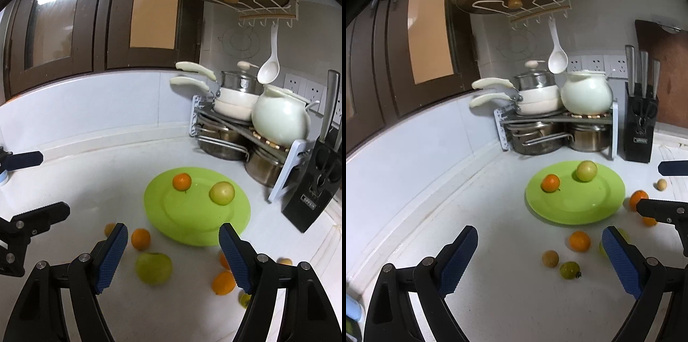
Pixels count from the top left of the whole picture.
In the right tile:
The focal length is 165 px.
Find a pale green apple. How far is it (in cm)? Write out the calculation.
Pixel: (587, 171)
Opposite edges: (579, 180), (593, 162)
Size in pixels = √((593 - 579)² + (180 - 162)²) = 23 px
Real size ≈ 5.3 cm
Distance = focal length · real size / size in pixels = 165 · 5.3 / 23 = 38.0 cm
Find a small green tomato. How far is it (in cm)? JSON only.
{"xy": [570, 270], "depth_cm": 20.0}
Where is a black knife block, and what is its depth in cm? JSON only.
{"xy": [639, 134], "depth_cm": 38.9}
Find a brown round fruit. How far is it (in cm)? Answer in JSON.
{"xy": [550, 259], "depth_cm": 22.3}
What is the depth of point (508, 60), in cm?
47.8
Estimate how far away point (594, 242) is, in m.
0.255
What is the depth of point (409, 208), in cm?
31.7
